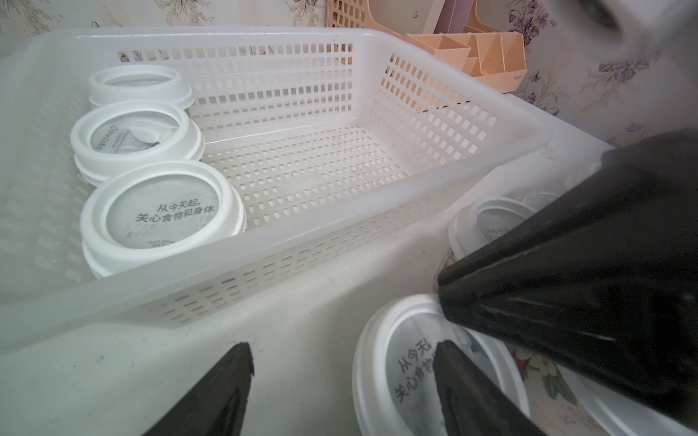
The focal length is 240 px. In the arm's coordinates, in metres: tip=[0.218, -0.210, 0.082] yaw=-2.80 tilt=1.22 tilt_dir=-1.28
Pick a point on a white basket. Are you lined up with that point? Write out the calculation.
White basket: at (331, 114)
Spot straight below the gripper: (328, 392)
Error right in the image ≈ -0.012 m
Error up in the image ≈ 0.292 m
Image right, in the arm's axes = (cos(yaw), sin(yaw)) = (cos(-2.80), sin(-2.80)) = (-0.942, -0.335)
Image up, in the arm's axes = (-sin(yaw), cos(yaw)) = (0.335, -0.942)
Move = error right × image right + error up × image up = -0.012 × (-0.942, -0.335) + 0.292 × (0.335, -0.942) = (0.109, -0.271) m
Target = tip + move = (0.218, -0.210) + (0.109, -0.271) = (0.327, -0.481) m
Length of the move = √(0.109² + (-0.271)²) = 0.292 m
Lined up (within 0.02 m)? 0.292 ≥ 0.02, so no
